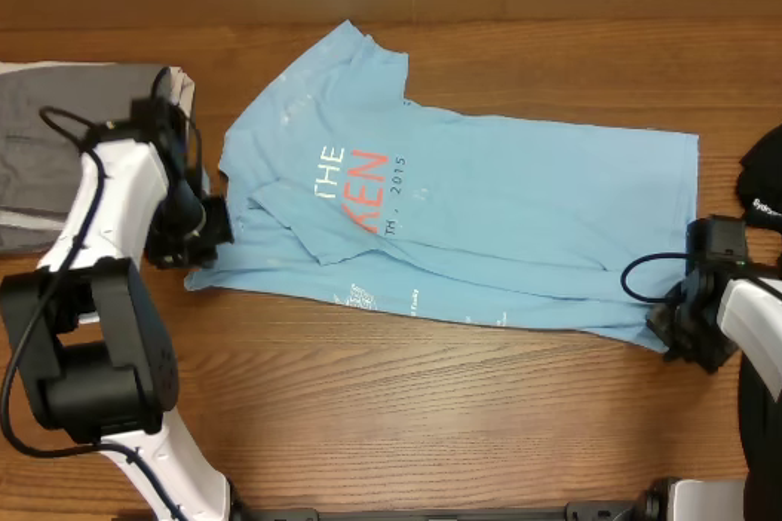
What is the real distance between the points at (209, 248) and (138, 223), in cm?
24.1
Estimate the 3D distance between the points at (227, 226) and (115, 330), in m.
0.34
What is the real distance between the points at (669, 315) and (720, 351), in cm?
6.9
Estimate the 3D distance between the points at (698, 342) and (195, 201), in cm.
59.1
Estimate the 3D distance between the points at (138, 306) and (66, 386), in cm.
7.9
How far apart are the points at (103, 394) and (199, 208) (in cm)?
32.3
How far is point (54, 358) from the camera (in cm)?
48.0
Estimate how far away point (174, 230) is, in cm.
75.4
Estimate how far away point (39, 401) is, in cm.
48.7
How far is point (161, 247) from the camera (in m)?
0.79
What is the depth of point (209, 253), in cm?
81.0
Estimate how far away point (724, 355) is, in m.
0.80
